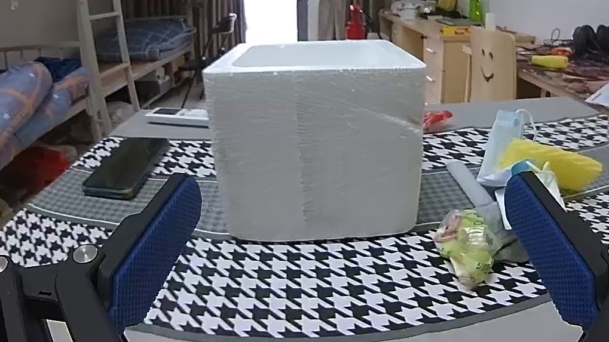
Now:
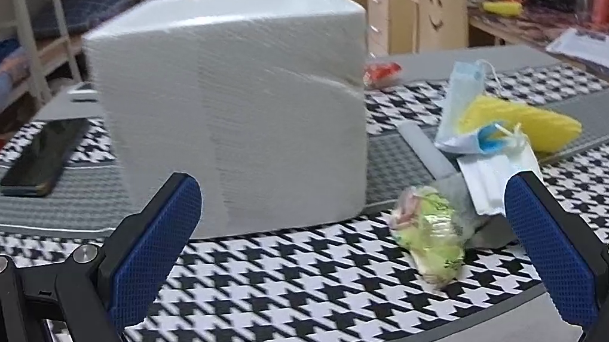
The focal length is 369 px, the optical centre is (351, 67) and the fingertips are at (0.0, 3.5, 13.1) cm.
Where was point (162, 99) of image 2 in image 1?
[266, 126]
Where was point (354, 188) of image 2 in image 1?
[409, 207]
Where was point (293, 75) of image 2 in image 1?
[371, 114]
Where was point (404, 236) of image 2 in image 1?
[446, 247]
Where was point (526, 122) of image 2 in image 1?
[553, 161]
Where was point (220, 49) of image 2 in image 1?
[317, 90]
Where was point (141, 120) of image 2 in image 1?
[246, 143]
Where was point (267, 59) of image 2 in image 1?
[352, 100]
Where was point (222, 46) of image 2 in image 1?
[319, 88]
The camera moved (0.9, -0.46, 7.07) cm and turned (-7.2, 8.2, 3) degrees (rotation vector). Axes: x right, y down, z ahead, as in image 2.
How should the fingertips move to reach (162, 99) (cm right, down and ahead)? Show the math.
Same point in image 1: (266, 126)
Lens distortion: too large to triangulate
Depth by eye ≈ 19.8 cm
Right of the camera ≈ -11.3 cm
Down from the camera ≈ 1.9 cm
From the fingertips = (right, down, depth) − fingertips = (-11.3, 1.9, 19.8) − (0.0, 3.5, 13.1) = (-11.3, -1.6, 6.7) cm
Between the fingers? no
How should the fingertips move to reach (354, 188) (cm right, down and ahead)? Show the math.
Same point in image 1: (409, 207)
Lens distortion: too large to triangulate
Depth by eye ≈ 25.7 cm
Right of the camera ≈ 0.2 cm
Down from the camera ≈ 8.8 cm
From the fingertips = (right, down, depth) − fingertips = (0.2, 8.8, 25.7) − (0.0, 3.5, 13.1) = (0.2, 5.3, 12.6) cm
Between the fingers? no
